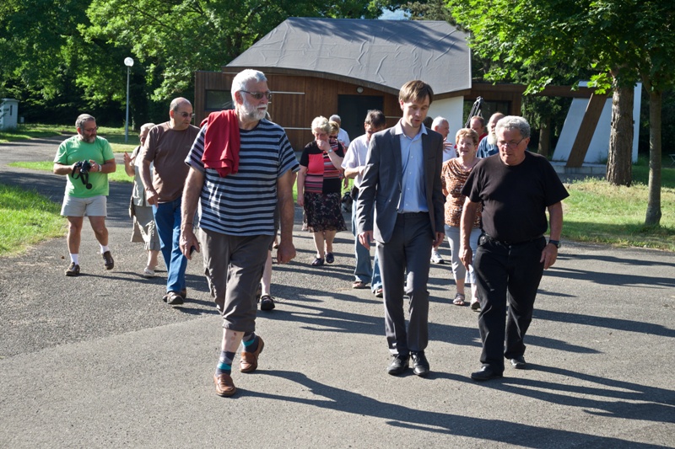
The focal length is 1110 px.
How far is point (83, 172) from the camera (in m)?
10.775
